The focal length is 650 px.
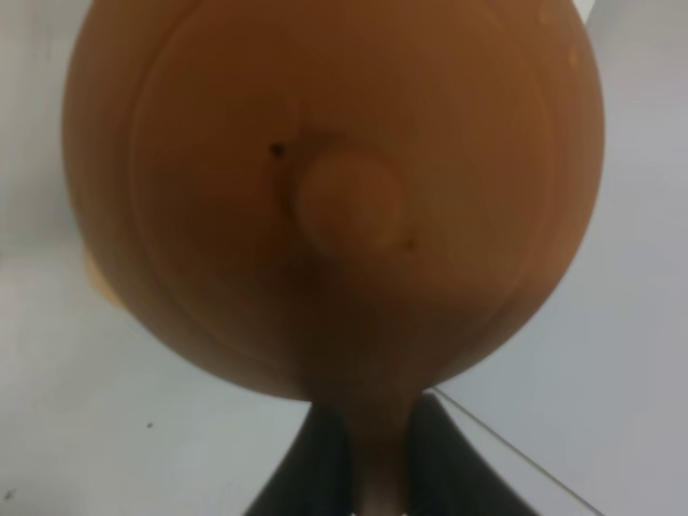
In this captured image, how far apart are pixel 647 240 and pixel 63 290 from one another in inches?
14.81

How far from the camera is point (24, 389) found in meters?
0.212

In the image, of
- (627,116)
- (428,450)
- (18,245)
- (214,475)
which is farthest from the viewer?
(627,116)

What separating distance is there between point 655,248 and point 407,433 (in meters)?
0.392

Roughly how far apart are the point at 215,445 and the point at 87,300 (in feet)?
0.487

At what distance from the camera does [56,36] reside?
0.518ft

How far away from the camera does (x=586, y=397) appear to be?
1.631 feet

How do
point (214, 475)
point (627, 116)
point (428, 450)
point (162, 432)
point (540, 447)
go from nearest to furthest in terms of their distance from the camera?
point (428, 450) → point (162, 432) → point (214, 475) → point (627, 116) → point (540, 447)

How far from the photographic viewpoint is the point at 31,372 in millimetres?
211

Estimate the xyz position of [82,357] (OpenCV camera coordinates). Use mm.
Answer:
(-89, 33, 225)

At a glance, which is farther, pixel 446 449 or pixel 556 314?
pixel 556 314

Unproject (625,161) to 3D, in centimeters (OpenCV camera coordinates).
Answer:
(18.9, -6.7, 43.5)

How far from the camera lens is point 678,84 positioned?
40.6 centimetres

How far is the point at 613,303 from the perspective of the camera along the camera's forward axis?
1.527 feet

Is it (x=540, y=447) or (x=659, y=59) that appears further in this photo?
(x=540, y=447)

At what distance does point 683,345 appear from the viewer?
445 millimetres

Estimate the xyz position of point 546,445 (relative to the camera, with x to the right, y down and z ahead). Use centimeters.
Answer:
(16.6, 14.9, 53.0)

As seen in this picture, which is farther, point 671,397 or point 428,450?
point 671,397

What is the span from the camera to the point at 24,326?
19.8cm

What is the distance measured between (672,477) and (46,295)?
1.486ft

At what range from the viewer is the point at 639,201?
1.430 feet

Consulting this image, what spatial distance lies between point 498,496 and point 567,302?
43.2 centimetres

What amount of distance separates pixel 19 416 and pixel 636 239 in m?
0.387
